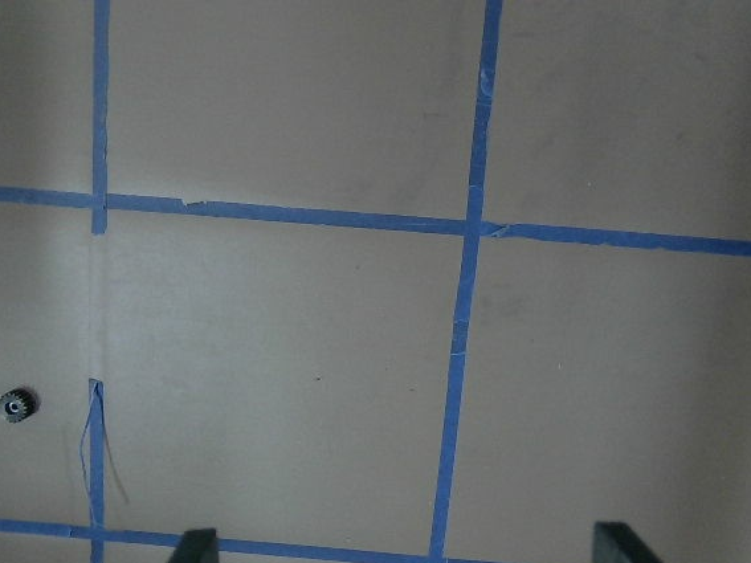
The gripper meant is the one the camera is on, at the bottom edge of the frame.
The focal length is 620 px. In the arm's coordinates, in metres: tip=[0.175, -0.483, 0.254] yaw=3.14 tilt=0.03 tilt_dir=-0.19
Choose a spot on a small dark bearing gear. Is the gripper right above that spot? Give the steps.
Small dark bearing gear: at (16, 404)
Spot straight below the gripper: (386, 362)
Error right in the image ≈ -0.256 m
Error up in the image ≈ -0.023 m
Image right, in the arm's axes = (cos(yaw), sin(yaw)) = (cos(3.14), sin(3.14)) = (-1.000, 0.002)
Image up, in the arm's axes = (-sin(yaw), cos(yaw)) = (-0.002, -1.000)
Move = error right * image right + error up * image up = -0.256 * (-1.000, 0.002) + (-0.023) * (-0.002, -1.000) = (0.256, 0.022) m
New position = tip + move = (0.175, -0.483) + (0.256, 0.022) = (0.431, -0.461) m
Distance to move = sqrt(0.256^2 + 0.022^2) = 0.257 m
Lined up (within 0.02 m)? 0.257 >= 0.02, so no
